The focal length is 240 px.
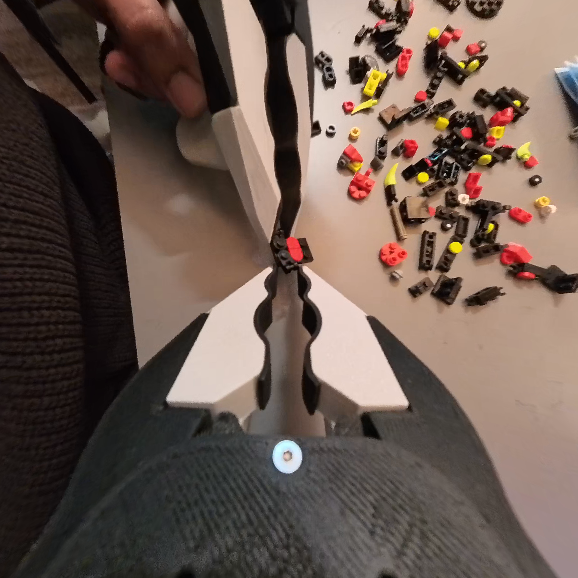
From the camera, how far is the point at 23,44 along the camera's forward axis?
95.6cm

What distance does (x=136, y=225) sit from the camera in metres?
0.167

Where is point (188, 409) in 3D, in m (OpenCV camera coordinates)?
(-0.026, 0.031, 0.063)

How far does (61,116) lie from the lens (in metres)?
0.176

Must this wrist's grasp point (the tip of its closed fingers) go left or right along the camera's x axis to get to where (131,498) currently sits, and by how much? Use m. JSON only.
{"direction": "left", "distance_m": 0.029}

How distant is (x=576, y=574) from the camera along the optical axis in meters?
0.150

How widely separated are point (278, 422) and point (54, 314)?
5.23 inches

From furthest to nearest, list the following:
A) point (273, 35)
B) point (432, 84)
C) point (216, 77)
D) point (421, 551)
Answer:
point (432, 84)
point (273, 35)
point (216, 77)
point (421, 551)

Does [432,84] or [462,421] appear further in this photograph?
[432,84]

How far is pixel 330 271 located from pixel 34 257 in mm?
158

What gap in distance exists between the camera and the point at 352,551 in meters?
0.039

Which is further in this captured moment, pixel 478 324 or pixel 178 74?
pixel 478 324

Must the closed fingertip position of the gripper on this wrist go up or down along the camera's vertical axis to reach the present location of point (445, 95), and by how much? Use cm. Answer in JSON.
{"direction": "up", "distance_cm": 14.5}

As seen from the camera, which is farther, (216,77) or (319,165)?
(319,165)

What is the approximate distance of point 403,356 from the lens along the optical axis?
0.077 meters

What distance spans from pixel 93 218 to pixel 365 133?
0.208m

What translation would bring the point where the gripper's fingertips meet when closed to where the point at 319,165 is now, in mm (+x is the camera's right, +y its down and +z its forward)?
(23, -79, 30)

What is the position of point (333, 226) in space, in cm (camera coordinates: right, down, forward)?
(3.2, -4.5, 17.7)

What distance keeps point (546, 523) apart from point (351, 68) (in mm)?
346

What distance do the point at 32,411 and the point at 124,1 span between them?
0.583 feet

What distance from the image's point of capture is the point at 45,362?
0.367 ft

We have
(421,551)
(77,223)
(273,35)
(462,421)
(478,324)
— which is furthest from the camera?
(478,324)

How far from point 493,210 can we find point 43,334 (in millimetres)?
285

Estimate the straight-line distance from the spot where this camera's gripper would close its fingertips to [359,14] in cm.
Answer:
23.3

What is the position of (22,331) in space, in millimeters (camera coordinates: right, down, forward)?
(-117, 19, 106)

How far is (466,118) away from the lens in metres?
0.193

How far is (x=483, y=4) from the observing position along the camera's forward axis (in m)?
0.212
